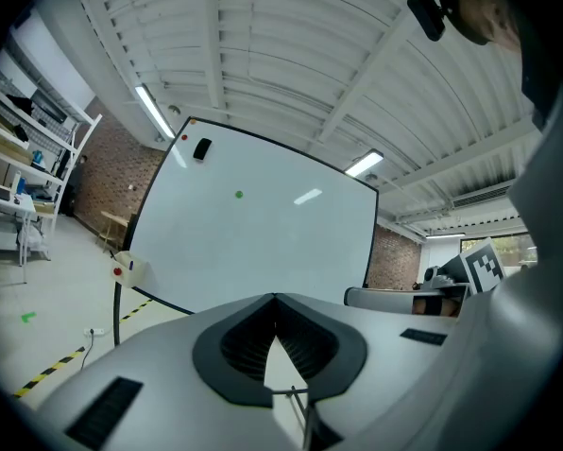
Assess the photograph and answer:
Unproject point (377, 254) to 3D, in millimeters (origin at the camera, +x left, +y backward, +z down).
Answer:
(-2825, -3740, 876)

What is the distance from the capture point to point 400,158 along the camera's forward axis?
69.52 inches

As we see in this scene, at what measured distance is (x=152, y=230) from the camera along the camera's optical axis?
1.606 ft

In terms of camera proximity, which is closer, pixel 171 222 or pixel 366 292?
pixel 366 292

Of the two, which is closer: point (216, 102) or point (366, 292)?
point (366, 292)

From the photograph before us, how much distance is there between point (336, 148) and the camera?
6.873 ft

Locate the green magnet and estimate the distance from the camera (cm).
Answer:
(239, 196), 60.4 cm

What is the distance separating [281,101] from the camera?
59.51 inches

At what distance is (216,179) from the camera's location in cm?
58.6

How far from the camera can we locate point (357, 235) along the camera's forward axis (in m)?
0.75

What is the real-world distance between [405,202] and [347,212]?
11.166 ft

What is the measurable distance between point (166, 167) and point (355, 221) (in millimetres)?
1012

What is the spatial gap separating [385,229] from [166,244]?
5101 millimetres

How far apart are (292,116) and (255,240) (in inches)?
78.10

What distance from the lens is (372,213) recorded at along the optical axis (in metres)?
0.80

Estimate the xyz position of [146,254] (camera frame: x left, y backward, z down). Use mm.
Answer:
(582, -472, 133)

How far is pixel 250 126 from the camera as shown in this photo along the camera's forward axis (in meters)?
2.02

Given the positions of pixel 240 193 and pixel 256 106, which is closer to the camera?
pixel 240 193
